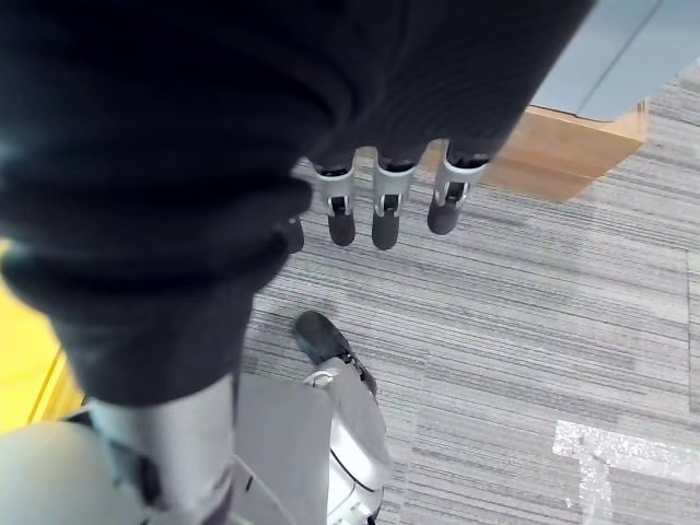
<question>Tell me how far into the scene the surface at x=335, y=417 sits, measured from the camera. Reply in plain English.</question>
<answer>The surface at x=335, y=417 appears at a camera distance of 9.5 in.</answer>
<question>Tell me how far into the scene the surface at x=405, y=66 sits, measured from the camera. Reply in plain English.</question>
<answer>The surface at x=405, y=66 appears at a camera distance of 2.7 in.</answer>
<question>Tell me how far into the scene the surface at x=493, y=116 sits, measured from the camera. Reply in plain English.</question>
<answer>The surface at x=493, y=116 appears at a camera distance of 3.4 in.</answer>
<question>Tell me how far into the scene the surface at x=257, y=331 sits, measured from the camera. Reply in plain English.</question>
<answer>The surface at x=257, y=331 appears at a camera distance of 23.7 in.</answer>
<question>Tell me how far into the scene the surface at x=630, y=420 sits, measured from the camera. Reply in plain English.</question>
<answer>The surface at x=630, y=420 appears at a camera distance of 22.4 in.</answer>
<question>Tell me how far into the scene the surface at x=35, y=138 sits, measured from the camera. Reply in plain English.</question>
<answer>The surface at x=35, y=138 appears at a camera distance of 1.8 in.</answer>
